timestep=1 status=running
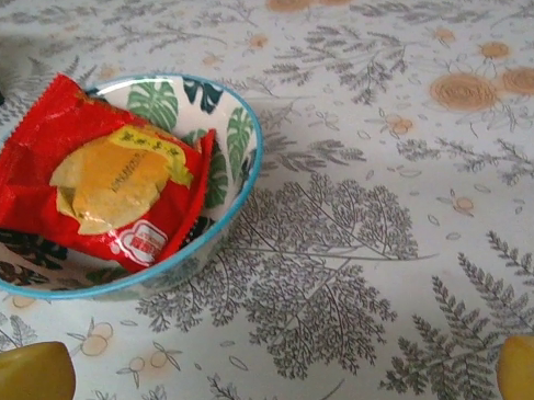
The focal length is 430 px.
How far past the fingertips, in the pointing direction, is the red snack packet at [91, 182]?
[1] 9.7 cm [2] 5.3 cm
[1] 9.7 cm
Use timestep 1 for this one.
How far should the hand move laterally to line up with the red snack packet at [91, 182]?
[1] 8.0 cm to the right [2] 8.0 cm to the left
[2] 8.0 cm to the left
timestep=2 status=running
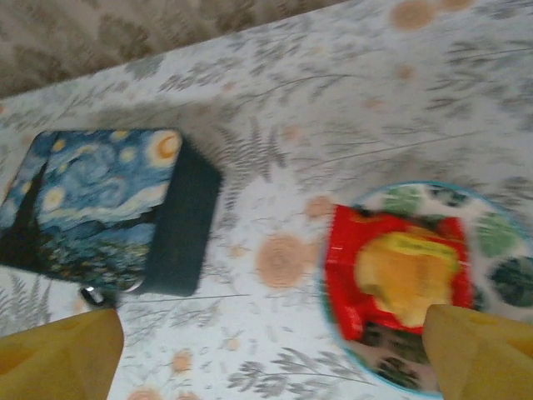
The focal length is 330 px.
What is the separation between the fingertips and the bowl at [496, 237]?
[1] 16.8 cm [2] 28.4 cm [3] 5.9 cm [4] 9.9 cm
[1] 16.8 cm
